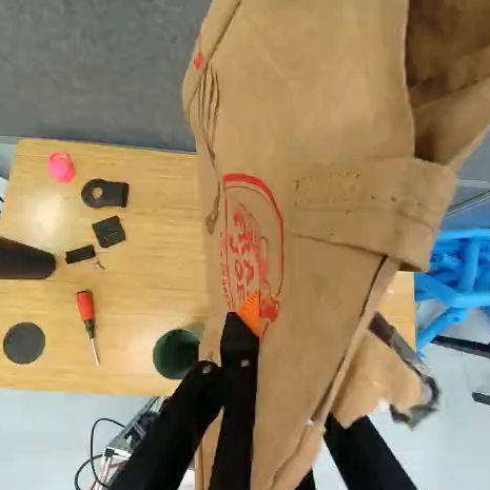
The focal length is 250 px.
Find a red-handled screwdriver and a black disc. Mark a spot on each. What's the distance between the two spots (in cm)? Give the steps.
Red-handled screwdriver: at (84, 297), depth ≈ 57.6 cm
Black disc: at (25, 339), depth ≈ 57.6 cm
Gap across the image ≈ 17.3 cm
Depth gap = 57.6 - 57.6 = 0.0 cm
Straight-line distance = sqrt(gap across the image^2 + depth gap^2) = sqrt(17.3^2 + 0.0^2) = 17.3 cm
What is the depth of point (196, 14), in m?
0.36
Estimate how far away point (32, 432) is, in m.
1.17
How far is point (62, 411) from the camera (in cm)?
119.6
